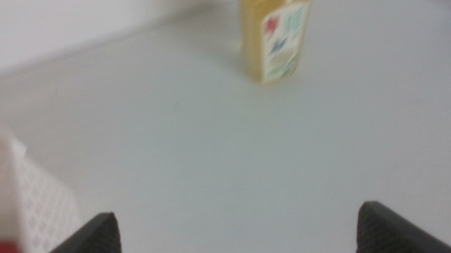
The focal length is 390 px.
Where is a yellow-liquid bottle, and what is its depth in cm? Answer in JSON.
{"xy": [275, 1], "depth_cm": 35.4}
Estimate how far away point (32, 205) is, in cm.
30.9
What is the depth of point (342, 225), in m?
0.393
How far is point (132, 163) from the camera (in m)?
0.442
